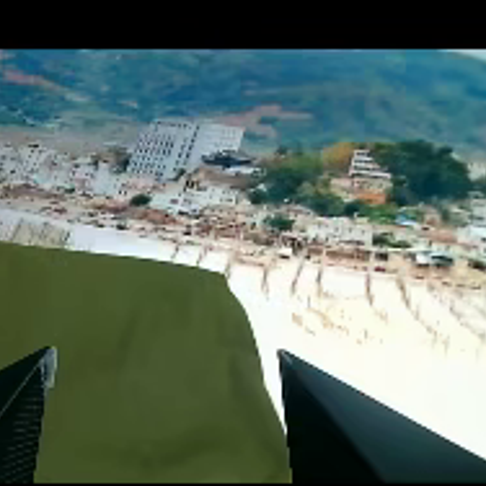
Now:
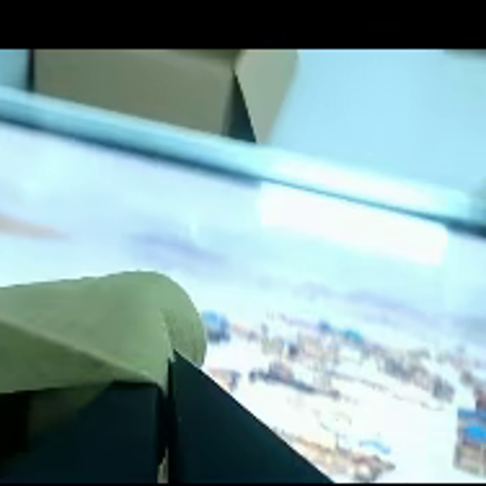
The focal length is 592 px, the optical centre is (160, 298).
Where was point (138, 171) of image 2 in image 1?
out of view
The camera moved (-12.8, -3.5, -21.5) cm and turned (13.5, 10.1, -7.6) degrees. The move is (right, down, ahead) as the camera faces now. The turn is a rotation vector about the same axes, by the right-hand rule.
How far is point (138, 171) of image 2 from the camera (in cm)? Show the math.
In image 1: out of view, so can't triangulate
Depth by eye ≈ 108.3 cm
